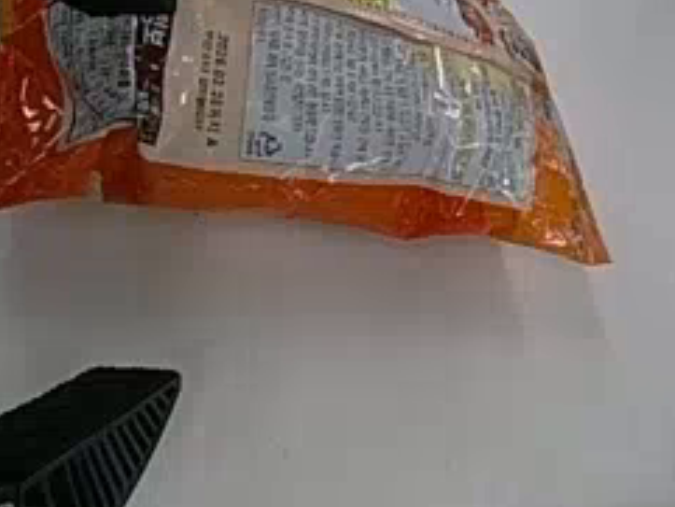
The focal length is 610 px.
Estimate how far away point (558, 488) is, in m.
0.229
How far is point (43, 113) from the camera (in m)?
0.175
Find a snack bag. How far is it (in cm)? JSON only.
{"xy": [331, 99], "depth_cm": 19.8}
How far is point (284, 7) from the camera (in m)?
0.201
